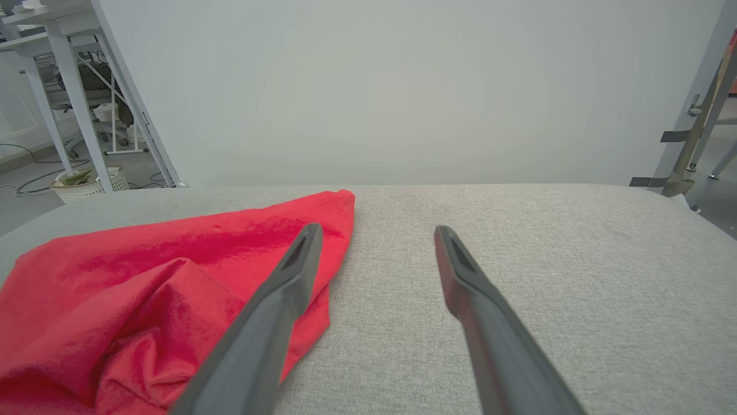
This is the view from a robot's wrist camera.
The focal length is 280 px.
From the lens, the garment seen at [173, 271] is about 190 millimeters away.
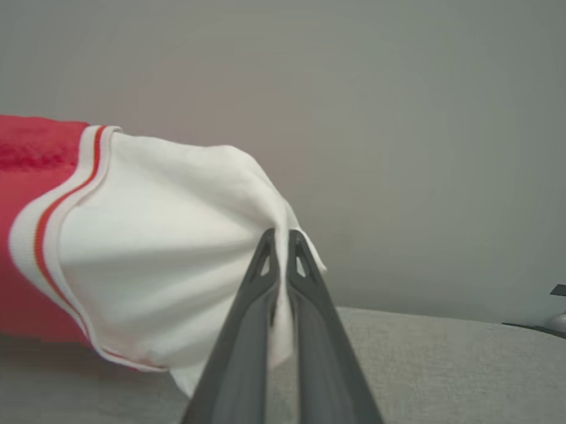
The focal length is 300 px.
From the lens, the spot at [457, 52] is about 247 millimeters away.
